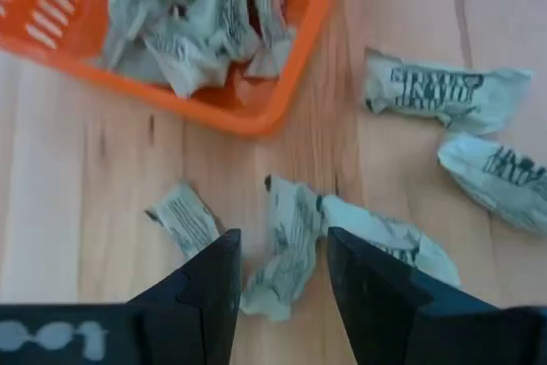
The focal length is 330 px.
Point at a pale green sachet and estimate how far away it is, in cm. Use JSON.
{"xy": [472, 99], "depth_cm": 12.2}
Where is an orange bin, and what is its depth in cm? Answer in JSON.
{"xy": [51, 30], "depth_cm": 16.3}
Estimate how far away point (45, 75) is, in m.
0.176
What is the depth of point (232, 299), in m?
0.085
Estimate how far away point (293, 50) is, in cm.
8.6
